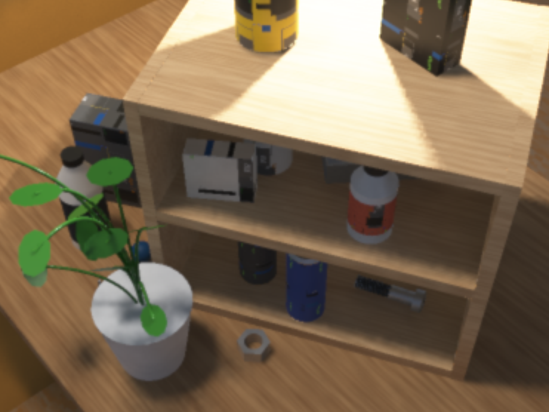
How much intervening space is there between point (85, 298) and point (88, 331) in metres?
0.056

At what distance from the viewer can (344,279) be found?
3.920ft

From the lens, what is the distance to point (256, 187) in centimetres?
107.0

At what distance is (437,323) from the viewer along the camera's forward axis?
114.3cm

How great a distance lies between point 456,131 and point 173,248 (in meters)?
0.440

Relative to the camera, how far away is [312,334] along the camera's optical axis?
1.135m

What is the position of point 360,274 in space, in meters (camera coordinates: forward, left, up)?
(1.200, -0.121, -0.097)

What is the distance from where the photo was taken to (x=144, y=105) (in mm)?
922

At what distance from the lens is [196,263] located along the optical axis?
3.991 ft

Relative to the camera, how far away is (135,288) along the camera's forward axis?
102.6cm

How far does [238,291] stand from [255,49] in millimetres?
364

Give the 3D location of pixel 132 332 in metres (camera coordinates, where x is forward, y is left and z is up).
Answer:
(1.024, 0.171, -0.152)

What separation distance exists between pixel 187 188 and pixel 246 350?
23.0 cm

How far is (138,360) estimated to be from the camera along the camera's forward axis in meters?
1.053
